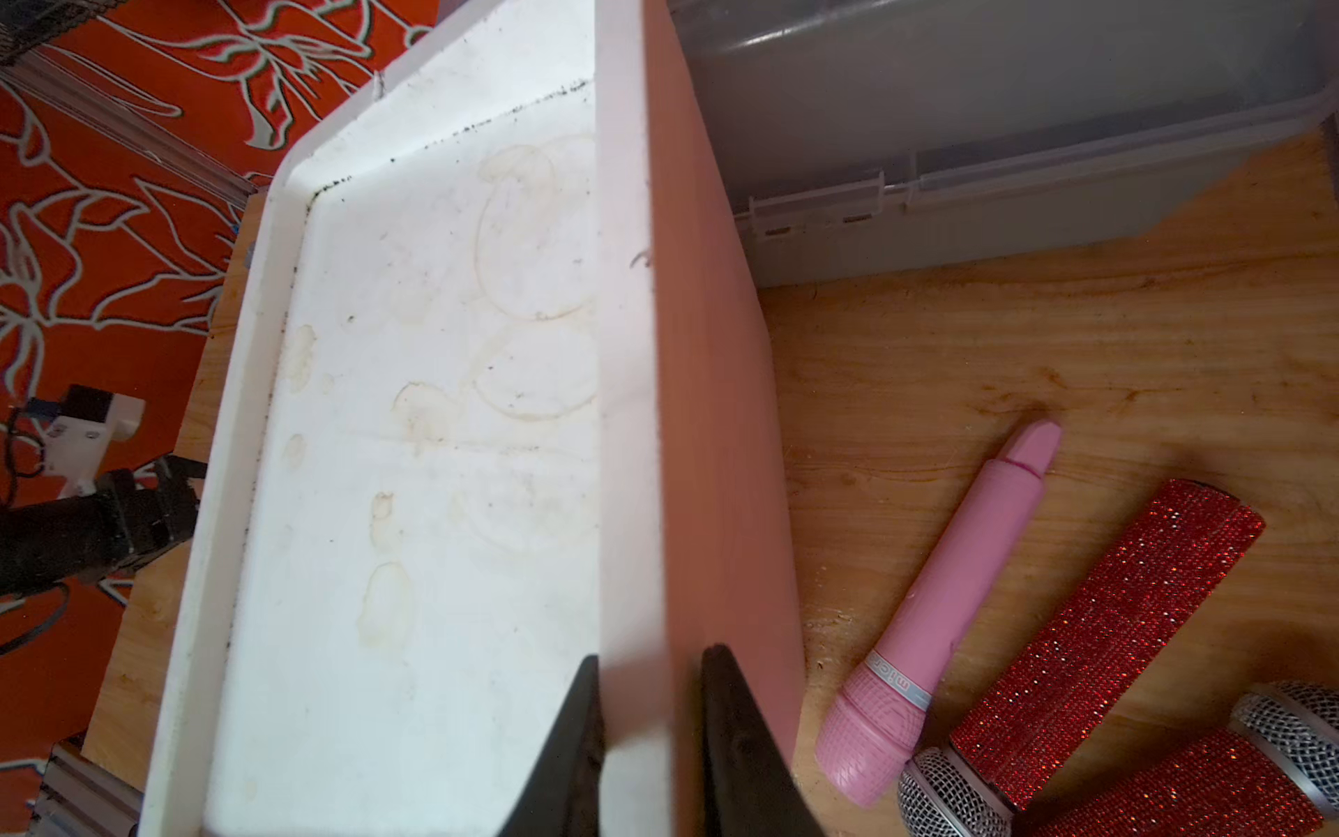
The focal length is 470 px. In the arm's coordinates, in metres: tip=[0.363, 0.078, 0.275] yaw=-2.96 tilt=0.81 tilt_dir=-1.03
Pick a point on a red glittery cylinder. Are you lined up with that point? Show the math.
Red glittery cylinder: pixel (1174, 553)
Spot straight below the gripper: (662, 676)
Error right in the picture ~ 0.196 m
Error up in the picture ~ 0.026 m
Picture right, in the arm's axes = (cos(yaw), sin(yaw)) = (cos(-2.96), sin(-2.96)) = (-0.984, -0.181)
Picture up, in the arm's axes = (-sin(yaw), cos(yaw)) = (0.181, -0.984)
Move = error right * picture right + error up * picture up = 0.196 * (-0.984, -0.181) + 0.026 * (0.181, -0.984) = (-0.188, -0.061) m
New position = tip + move = (0.363, 0.078) + (-0.188, -0.061) = (0.175, 0.017) m
Length of the move = sqrt((-0.188)**2 + (-0.061)**2) = 0.198 m
Lined up (within 0.02 m)? 0.198 >= 0.02, so no
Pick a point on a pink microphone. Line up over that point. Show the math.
Pink microphone: pixel (872, 727)
Spot straight below the gripper: (662, 676)
Error right in the picture ~ 0.044 m
Error up in the picture ~ -0.063 m
Picture right, in the arm's axes = (cos(yaw), sin(yaw)) = (cos(-2.96), sin(-2.96)) = (-0.984, -0.181)
Picture up, in the arm's axes = (-sin(yaw), cos(yaw)) = (0.181, -0.984)
Move = error right * picture right + error up * picture up = 0.044 * (-0.984, -0.181) + (-0.063) * (0.181, -0.984) = (-0.055, 0.054) m
New position = tip + move = (0.363, 0.078) + (-0.055, 0.054) = (0.308, 0.132) m
Length of the move = sqrt((-0.055)**2 + 0.054**2) = 0.077 m
Lined up to begin with (within 0.02 m)? 0.077 >= 0.02, so no
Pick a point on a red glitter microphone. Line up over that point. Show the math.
Red glitter microphone: pixel (1215, 774)
Spot straight below the gripper: (662, 676)
Error right in the picture ~ 0.195 m
Error up in the picture ~ -0.068 m
Picture right, in the arm's axes = (cos(yaw), sin(yaw)) = (cos(-2.96), sin(-2.96)) = (-0.984, -0.181)
Picture up, in the arm's axes = (-sin(yaw), cos(yaw)) = (0.181, -0.984)
Move = error right * picture right + error up * picture up = 0.195 * (-0.984, -0.181) + (-0.068) * (0.181, -0.984) = (-0.204, 0.032) m
New position = tip + move = (0.363, 0.078) + (-0.204, 0.032) = (0.159, 0.110) m
Length of the move = sqrt((-0.204)**2 + 0.032**2) = 0.206 m
Lined up to begin with (within 0.02 m)? 0.206 >= 0.02, so no
